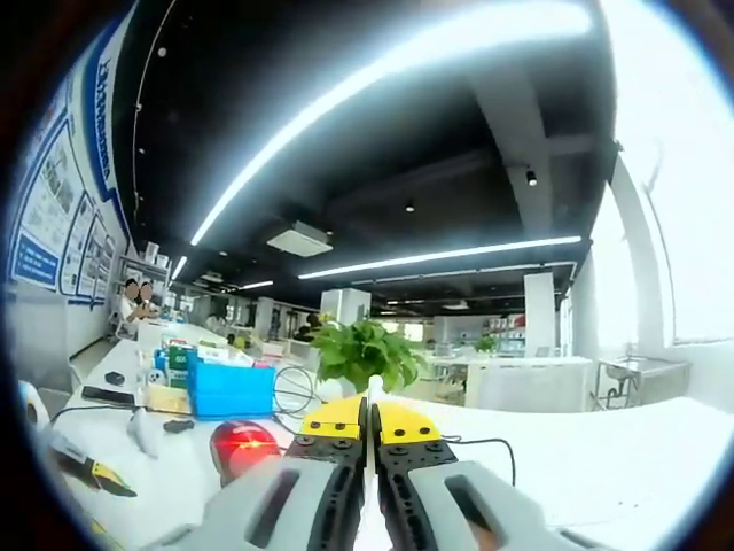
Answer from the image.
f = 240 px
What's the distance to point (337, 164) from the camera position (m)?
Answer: The camera is 2.44 m from point (337, 164).
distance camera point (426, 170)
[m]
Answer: 2.43 m, roughly.
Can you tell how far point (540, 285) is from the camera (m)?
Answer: About 4.27 m from the camera.
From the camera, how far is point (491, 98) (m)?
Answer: 1.40 m.
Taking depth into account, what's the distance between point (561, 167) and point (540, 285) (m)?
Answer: They're about 3.01 m apart.
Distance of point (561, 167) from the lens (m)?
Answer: It's 1.90 m away.
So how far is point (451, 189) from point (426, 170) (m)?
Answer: 0.44 m
